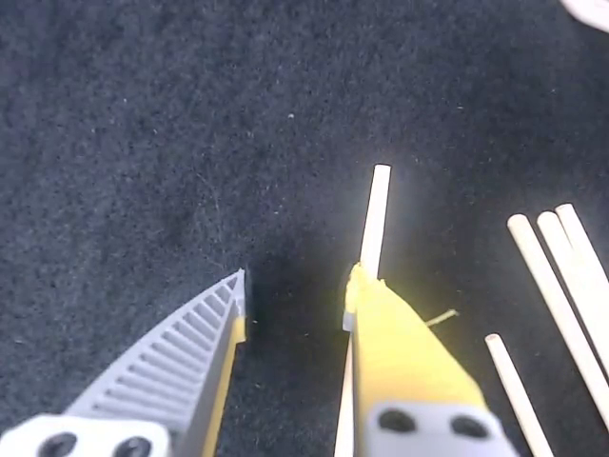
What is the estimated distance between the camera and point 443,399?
7.2cm

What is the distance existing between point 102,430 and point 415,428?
0.049 metres

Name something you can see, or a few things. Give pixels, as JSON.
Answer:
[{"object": "chopstick", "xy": [376, 214]}]

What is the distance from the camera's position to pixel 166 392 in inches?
3.12

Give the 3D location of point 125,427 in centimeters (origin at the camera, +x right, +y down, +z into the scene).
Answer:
(-2.7, 3.2, 6.9)

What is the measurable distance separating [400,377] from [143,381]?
0.155 ft

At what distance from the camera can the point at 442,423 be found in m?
0.068

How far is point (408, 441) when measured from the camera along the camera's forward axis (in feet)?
0.217

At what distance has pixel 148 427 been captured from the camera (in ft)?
0.227

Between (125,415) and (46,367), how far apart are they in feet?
0.183

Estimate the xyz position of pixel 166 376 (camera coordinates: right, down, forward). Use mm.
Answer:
(-24, 29, 83)

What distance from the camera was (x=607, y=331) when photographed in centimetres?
13.2

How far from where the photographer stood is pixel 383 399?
0.072m

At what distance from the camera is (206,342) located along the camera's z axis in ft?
0.304
